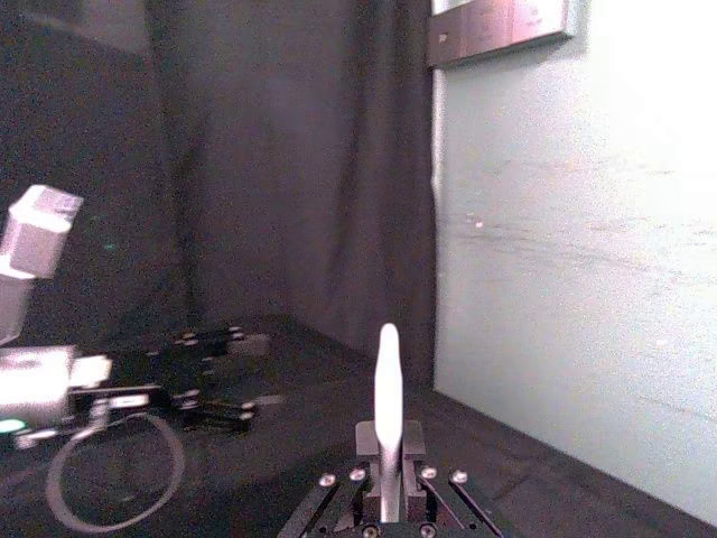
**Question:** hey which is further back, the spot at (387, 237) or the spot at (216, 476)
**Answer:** The spot at (387, 237)

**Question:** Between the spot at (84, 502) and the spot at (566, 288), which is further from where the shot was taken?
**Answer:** The spot at (566, 288)

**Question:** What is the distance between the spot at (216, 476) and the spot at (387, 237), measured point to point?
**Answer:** 23.3 inches

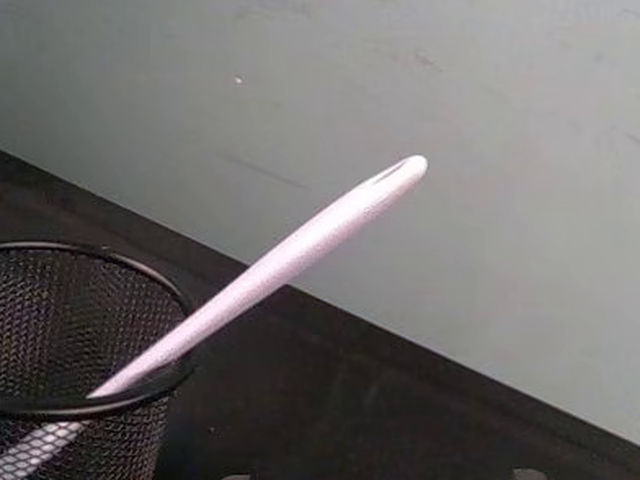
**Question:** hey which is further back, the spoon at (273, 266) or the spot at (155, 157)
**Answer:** The spot at (155, 157)

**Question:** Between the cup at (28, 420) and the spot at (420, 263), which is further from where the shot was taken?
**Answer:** The spot at (420, 263)

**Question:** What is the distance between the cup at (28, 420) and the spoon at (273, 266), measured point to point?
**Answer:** 3.0 inches

